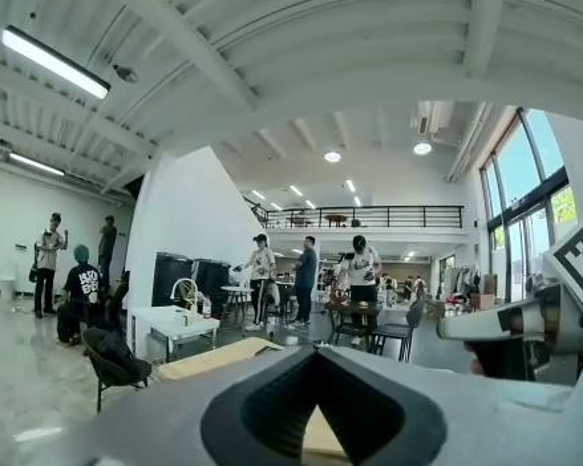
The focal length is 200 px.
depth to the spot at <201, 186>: 372 cm
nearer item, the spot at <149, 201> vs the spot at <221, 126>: the spot at <221, 126>
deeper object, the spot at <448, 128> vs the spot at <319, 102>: the spot at <448, 128>
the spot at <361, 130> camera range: 623 cm
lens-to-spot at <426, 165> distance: 592 cm
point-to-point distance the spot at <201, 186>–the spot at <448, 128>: 650 cm
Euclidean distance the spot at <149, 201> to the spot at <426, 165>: 760 cm
